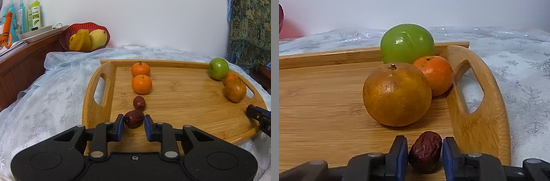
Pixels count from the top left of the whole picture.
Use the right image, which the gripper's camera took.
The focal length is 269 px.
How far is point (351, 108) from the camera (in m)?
0.244
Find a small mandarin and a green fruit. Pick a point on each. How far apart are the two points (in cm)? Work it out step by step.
Small mandarin: pixel (435, 73), depth ≈ 23.8 cm
Green fruit: pixel (407, 43), depth ≈ 26.6 cm
Gap across the image ≈ 4.1 cm
Depth gap = 26.6 - 23.8 = 2.8 cm
Distance = sqrt(gap across the image^2 + depth gap^2) = sqrt(4.1^2 + 2.8^2) = 5.0 cm
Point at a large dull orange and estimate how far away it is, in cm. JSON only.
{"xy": [396, 94], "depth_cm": 19.0}
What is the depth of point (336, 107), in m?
0.246
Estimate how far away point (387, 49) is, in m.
0.274
